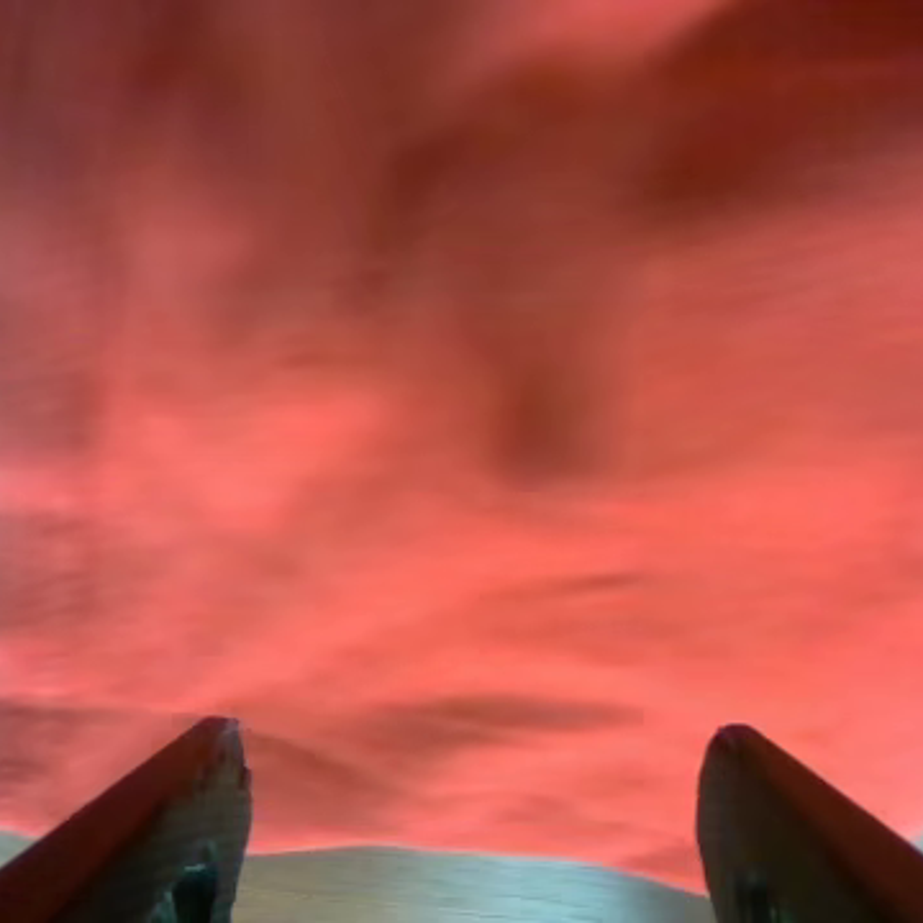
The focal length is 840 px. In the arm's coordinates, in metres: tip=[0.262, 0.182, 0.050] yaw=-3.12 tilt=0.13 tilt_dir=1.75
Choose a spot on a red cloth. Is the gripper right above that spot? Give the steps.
Red cloth: pixel (590, 375)
Where the gripper would land: (466, 479)
Error right in the image ≈ 0.020 m
Error up in the image ≈ 0.021 m
Image right, in the arm's axes = (cos(yaw), sin(yaw)) = (cos(-3.12), sin(-3.12)) = (-1.000, -0.022)
Image up, in the arm's axes = (-sin(yaw), cos(yaw)) = (0.022, -1.000)
Move = error right × image right + error up × image up = 0.020 × (-1.000, -0.022) + 0.021 × (0.022, -1.000) = (-0.020, -0.021) m
Target = tip + move = (0.262, 0.182) + (-0.020, -0.021) = (0.242, 0.161) m
Length of the move = √((-0.020)² + (-0.021)²) = 0.029 m
Lined up (within 0.02 m)? 0.029 ≥ 0.02, so no
